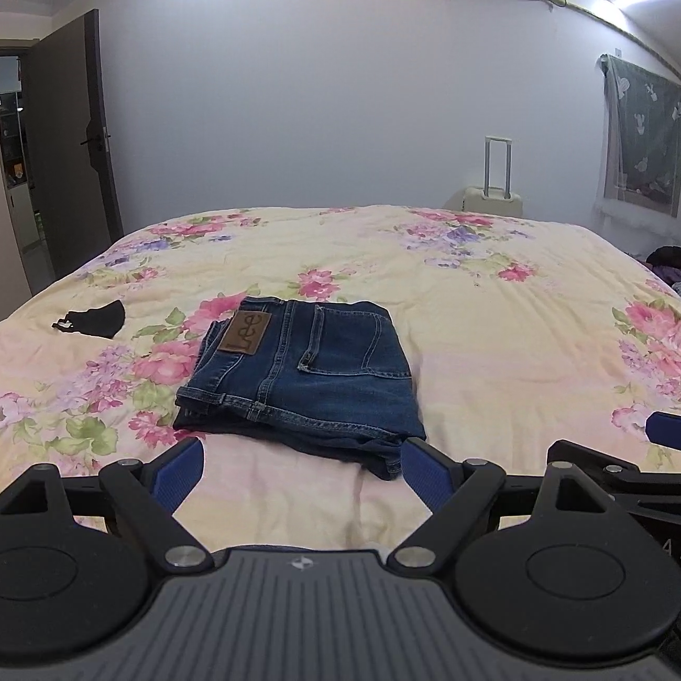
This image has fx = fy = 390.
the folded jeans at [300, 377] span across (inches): 11.1
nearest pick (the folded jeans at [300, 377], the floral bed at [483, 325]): folded jeans
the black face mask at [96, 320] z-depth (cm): 65.5
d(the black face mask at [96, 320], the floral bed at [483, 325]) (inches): 26.6
